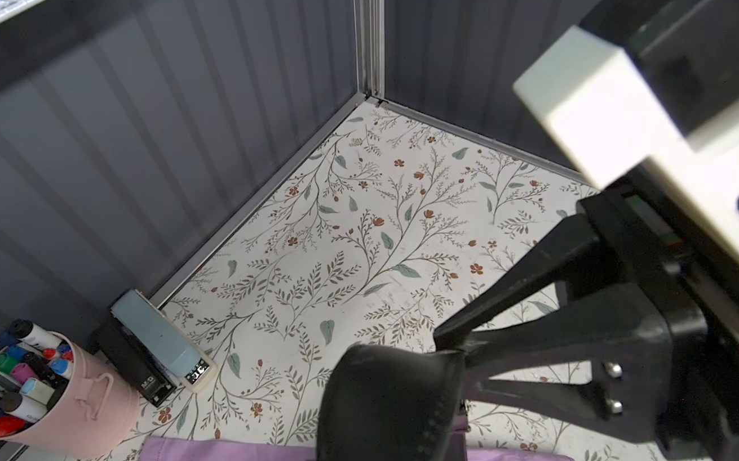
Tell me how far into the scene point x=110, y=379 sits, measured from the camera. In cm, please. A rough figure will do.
36 cm

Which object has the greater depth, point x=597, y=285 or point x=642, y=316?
point x=597, y=285

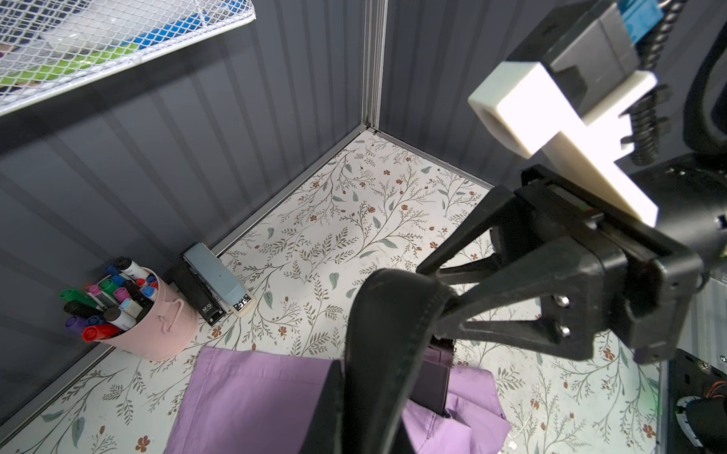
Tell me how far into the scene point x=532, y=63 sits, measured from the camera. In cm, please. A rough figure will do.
10 cm

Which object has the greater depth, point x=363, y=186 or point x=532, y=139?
point x=363, y=186

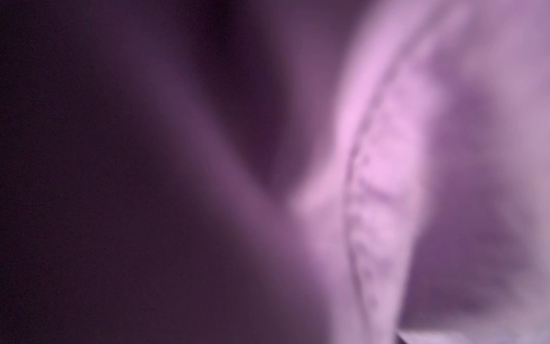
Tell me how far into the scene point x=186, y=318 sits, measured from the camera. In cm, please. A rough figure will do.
4 cm

